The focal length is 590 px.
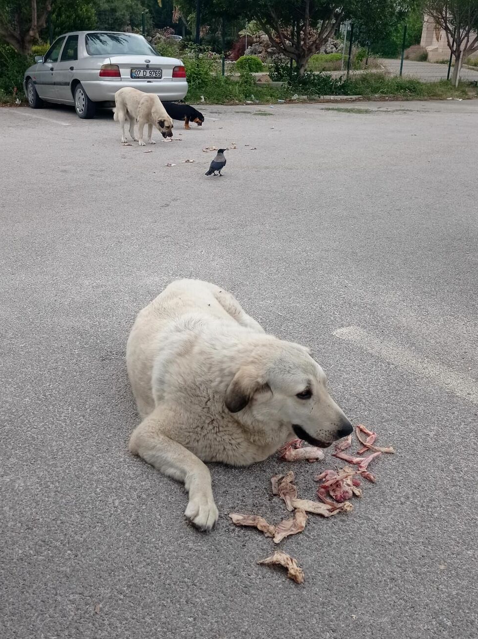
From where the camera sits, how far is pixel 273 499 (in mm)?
2503

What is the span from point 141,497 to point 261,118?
14.2 m

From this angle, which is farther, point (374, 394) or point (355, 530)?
point (374, 394)

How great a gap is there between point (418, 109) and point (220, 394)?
19286 millimetres

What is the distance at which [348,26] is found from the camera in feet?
79.0

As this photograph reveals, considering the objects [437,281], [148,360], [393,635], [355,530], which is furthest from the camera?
[437,281]

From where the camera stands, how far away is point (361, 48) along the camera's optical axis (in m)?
29.8

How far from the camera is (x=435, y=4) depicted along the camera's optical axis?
2488 cm

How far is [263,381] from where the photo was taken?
96.1 inches

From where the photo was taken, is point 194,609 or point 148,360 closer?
point 194,609

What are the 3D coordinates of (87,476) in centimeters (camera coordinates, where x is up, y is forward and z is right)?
(-67, 256, -65)

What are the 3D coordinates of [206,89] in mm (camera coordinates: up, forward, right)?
(7409, 18651, -1051)

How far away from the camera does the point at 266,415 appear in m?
2.52

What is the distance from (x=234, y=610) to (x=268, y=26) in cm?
2358

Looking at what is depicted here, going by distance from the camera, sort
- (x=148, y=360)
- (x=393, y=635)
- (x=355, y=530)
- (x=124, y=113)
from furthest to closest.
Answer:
1. (x=124, y=113)
2. (x=148, y=360)
3. (x=355, y=530)
4. (x=393, y=635)

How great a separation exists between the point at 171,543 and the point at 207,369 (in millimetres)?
719

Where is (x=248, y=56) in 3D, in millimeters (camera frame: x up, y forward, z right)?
(15001, 33031, 562)

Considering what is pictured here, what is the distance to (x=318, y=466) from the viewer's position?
9.02ft

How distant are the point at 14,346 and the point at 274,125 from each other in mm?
11561

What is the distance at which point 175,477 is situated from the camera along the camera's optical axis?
8.31 ft

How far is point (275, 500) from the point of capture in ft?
8.21

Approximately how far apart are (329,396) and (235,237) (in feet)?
11.3

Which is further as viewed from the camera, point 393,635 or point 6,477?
point 6,477
